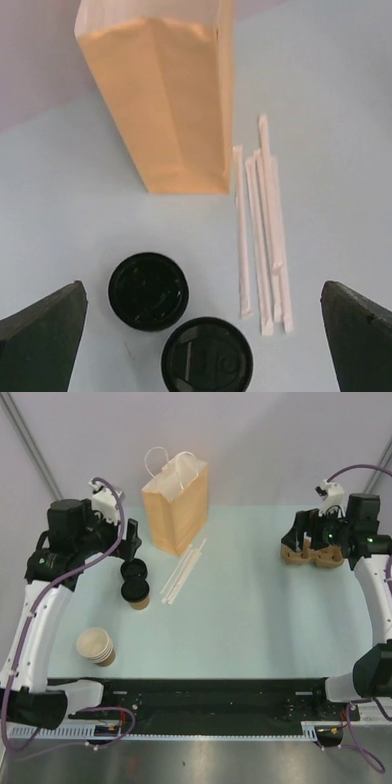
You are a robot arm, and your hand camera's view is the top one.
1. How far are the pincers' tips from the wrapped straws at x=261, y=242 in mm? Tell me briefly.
The wrapped straws at x=261, y=242 sits 377 mm from the gripper's fingertips.
